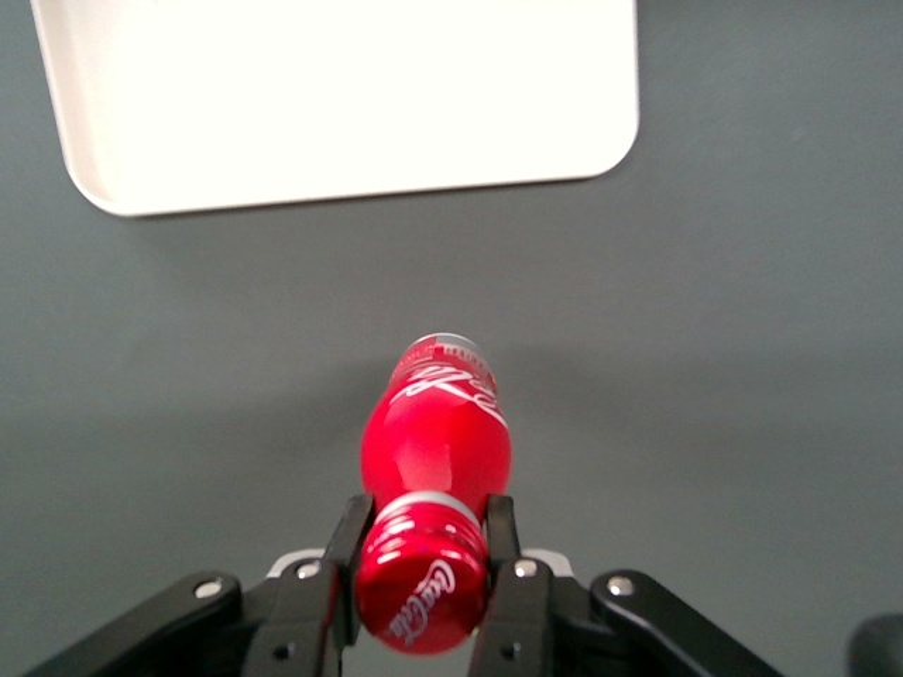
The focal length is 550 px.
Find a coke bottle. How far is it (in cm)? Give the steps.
Position in the image: (438, 444)
Endpoints: (367, 490), (486, 495)
Size in pixels = sqrt((486 - 367)^2 + (495 - 490)^2) = 119 px
True size: about 3.4 cm
Depth = focal length * true size / size in pixels = 550 * 3.4 / 119 = 15.7 cm
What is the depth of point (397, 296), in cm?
38.0
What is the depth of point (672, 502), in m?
0.419
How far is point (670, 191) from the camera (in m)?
0.377
